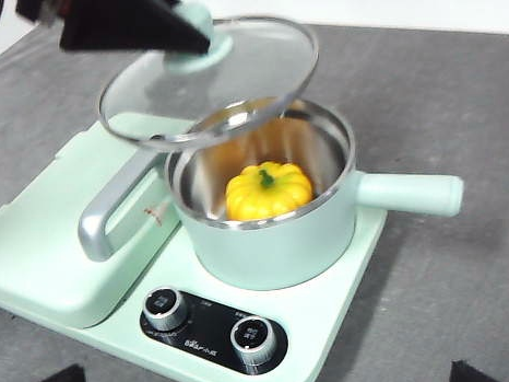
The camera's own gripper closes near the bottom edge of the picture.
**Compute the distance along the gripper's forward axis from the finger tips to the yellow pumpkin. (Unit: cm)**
31.3

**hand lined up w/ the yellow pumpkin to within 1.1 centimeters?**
Nope.

